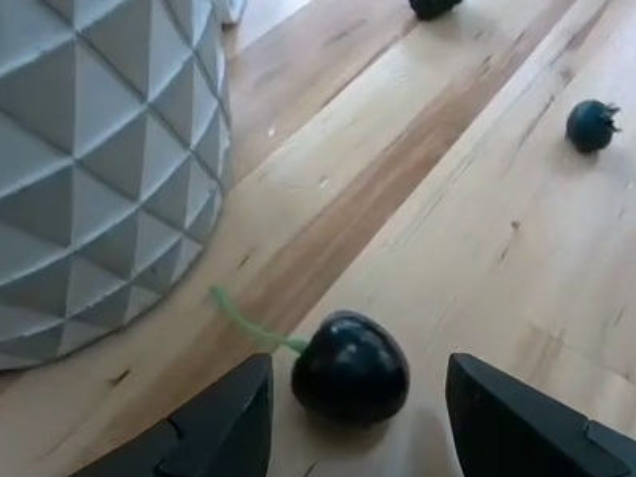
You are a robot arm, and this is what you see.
Operator: Which is closer to the gripper's jaws: the glossy dark berry at (349, 372), or the white succulent pot at (21, 142)?
Robot: glossy dark berry
